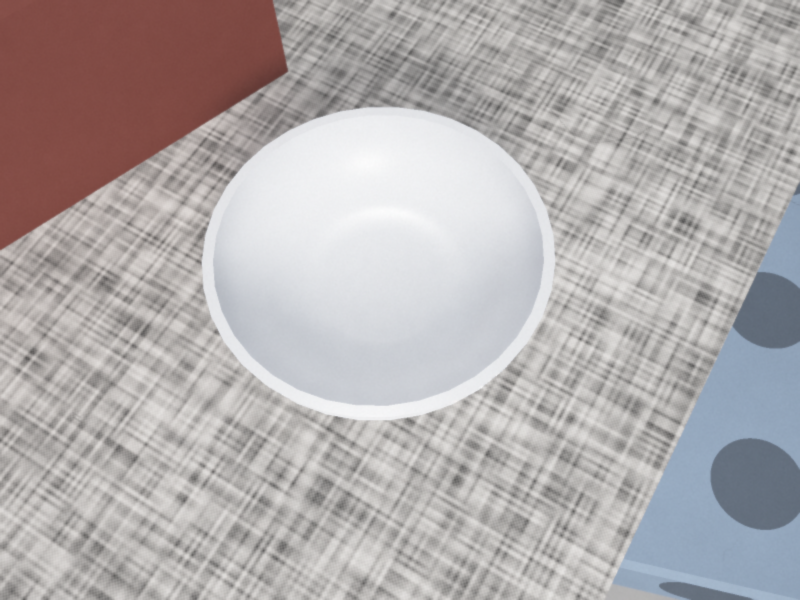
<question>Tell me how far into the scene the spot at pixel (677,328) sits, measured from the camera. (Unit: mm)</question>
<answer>255 mm.</answer>
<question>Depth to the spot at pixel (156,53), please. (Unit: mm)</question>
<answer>257 mm.</answer>
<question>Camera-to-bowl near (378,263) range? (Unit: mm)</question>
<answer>263 mm.</answer>
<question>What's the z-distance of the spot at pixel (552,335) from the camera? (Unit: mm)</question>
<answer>256 mm.</answer>
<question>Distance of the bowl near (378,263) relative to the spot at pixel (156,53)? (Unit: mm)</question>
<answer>90 mm.</answer>
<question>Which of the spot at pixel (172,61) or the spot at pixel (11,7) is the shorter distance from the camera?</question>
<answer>The spot at pixel (11,7).</answer>
